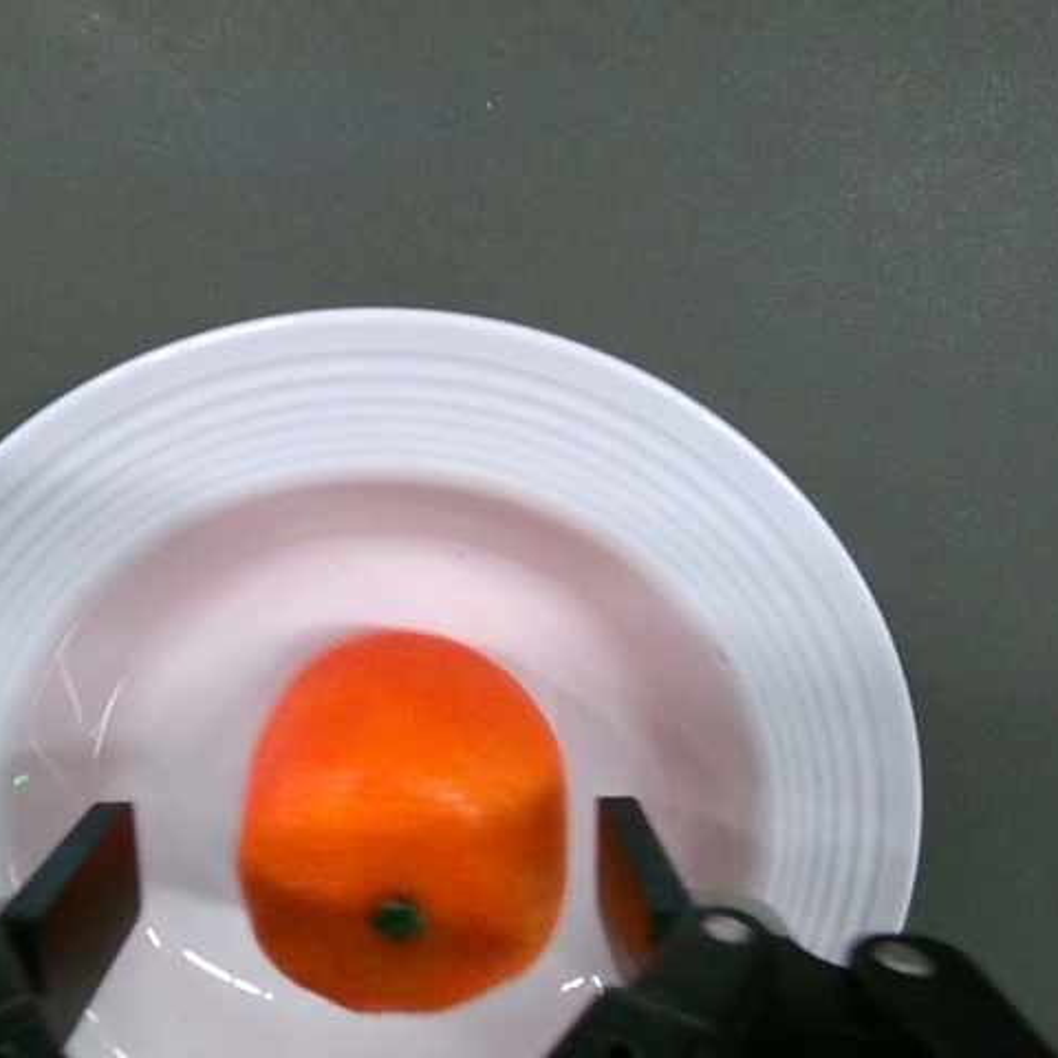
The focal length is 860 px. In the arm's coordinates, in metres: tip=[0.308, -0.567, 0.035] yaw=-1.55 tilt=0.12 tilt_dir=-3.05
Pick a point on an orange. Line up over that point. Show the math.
Orange: pixel (400, 821)
Spot straight below the gripper: (369, 861)
Error right in the picture ≈ 0.007 m
Error up in the picture ≈ 0.024 m
Picture right, in the arm's axes = (cos(yaw), sin(yaw)) = (cos(-1.55), sin(-1.55)) = (0.021, -1.000)
Picture up, in the arm's axes = (-sin(yaw), cos(yaw)) = (1.000, 0.021)
Move = error right · picture right + error up · picture up = 0.007 · (0.021, -1.000) + 0.024 · (1.000, 0.021) = (0.024, -0.006) m
Target = tip + move = (0.308, -0.567) + (0.024, -0.006) = (0.332, -0.573) m
Distance to move = √(0.024² + (-0.006)²) = 0.025 m
Lined up before moving (within 0.02 m)? 0.025 ≥ 0.02, so no
